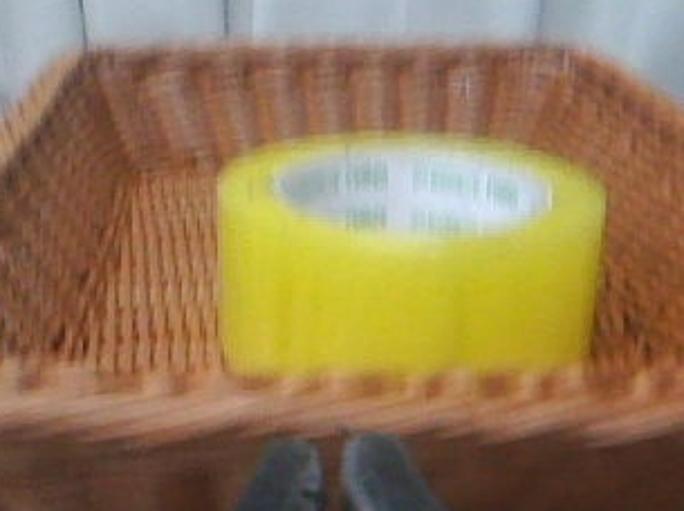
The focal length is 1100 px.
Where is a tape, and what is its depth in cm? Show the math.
Pixel: (375, 254)
Edges: (221, 255), (600, 251)
Apparent span = √((600 − 221)² + (255 − 251)²) = 379 px
True span ≈ 10.2 cm
Depth = focal length × true span ÷ apparent span = 1100 × 10.2 ÷ 379 = 29.6 cm
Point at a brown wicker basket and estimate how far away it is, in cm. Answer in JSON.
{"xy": [25, 335], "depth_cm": 29.9}
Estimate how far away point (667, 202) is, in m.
0.367
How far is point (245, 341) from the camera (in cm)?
30.3
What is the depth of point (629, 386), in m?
0.204
